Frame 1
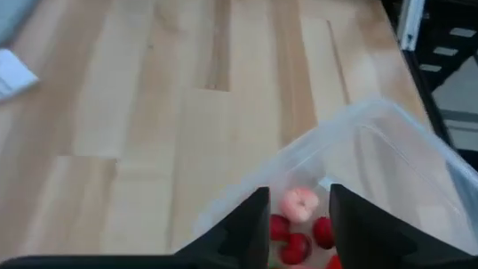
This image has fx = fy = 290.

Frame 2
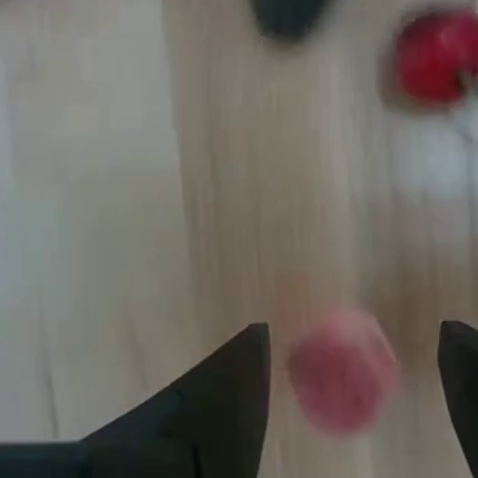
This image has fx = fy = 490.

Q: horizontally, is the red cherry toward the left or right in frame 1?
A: right
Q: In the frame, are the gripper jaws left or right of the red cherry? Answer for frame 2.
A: left
